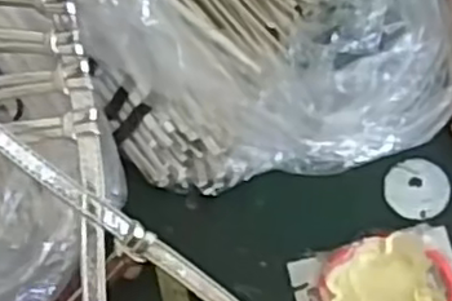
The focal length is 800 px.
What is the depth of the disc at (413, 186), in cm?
31.5
